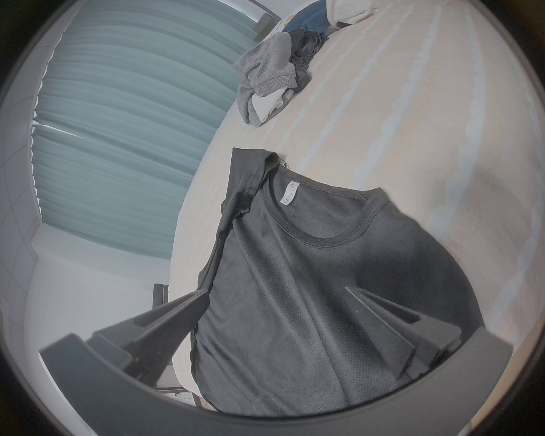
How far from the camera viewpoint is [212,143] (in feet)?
3.095

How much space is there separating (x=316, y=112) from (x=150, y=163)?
1.741 m

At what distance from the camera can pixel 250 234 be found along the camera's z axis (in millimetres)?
216

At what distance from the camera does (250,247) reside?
7.87 inches

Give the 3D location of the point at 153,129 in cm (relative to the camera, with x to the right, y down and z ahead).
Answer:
(-112.6, -84.4, 102.5)

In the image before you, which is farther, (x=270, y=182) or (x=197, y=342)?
(x=197, y=342)

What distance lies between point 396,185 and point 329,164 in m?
0.075

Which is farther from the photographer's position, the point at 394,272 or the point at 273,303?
the point at 273,303

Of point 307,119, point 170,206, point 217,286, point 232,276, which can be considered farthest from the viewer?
point 170,206

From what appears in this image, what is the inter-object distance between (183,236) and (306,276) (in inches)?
31.91

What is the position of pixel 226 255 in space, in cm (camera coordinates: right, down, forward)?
(-8.6, 7.1, 27.1)

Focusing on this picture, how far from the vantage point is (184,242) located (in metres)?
0.679

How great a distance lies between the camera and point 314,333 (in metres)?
0.105

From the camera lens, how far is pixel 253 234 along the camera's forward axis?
0.697ft

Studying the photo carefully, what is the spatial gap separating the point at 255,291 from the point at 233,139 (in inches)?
19.92

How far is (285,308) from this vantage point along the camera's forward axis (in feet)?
0.441

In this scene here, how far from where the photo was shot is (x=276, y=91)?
0.750 feet

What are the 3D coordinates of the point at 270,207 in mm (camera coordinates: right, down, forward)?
(-2, -14, 194)

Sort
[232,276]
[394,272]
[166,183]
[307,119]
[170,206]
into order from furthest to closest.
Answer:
[170,206] → [166,183] → [232,276] → [307,119] → [394,272]

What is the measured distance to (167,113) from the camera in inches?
38.94

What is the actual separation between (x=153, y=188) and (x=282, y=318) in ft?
6.298

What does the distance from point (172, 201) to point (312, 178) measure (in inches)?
75.71

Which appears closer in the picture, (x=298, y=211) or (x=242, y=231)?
(x=298, y=211)
